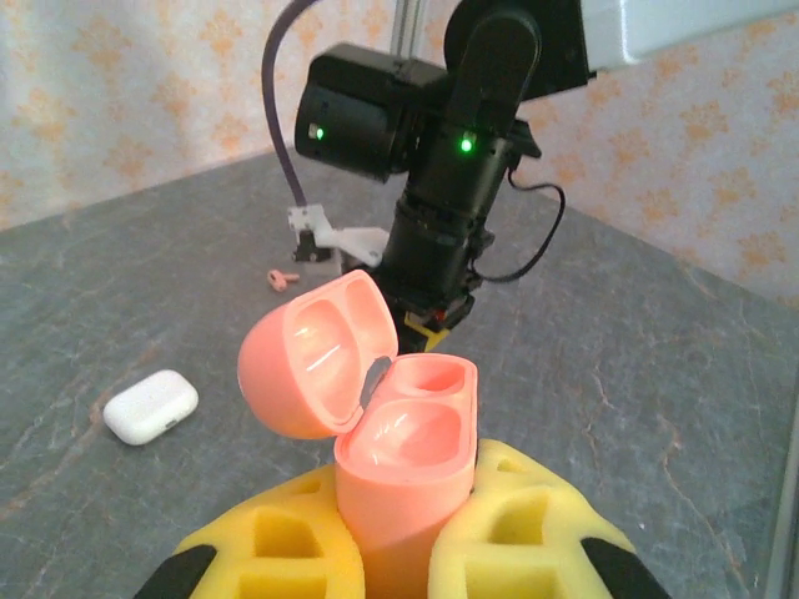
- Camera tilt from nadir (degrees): 51°
